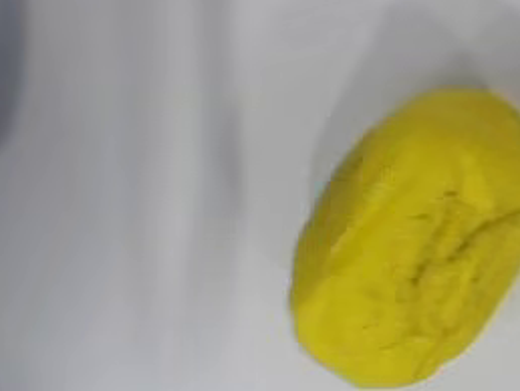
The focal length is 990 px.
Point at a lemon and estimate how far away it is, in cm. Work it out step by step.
Pixel: (416, 240)
Edge pixels: (333, 368), (504, 102)
Size in the image = sqrt((504 - 333)^2 + (368 - 102)^2) = 316 px
Actual size ≈ 7.5 cm
Distance = focal length * actual size / size in the image = 990 * 7.5 / 316 = 23.5 cm
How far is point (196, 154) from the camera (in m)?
0.29
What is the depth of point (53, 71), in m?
0.30
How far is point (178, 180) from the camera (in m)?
0.29
